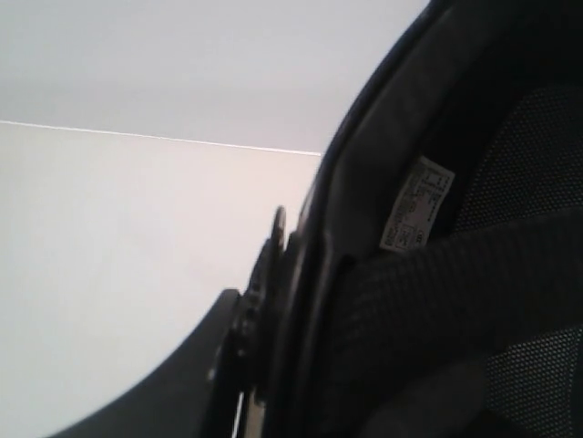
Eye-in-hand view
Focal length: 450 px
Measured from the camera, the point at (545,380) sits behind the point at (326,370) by 85 mm.
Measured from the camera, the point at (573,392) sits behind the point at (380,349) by 87 mm.
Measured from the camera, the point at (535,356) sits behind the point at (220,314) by 53 mm.
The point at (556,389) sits 150 mm from the camera.
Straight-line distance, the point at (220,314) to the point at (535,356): 114 mm.
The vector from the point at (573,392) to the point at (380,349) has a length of 127 mm.
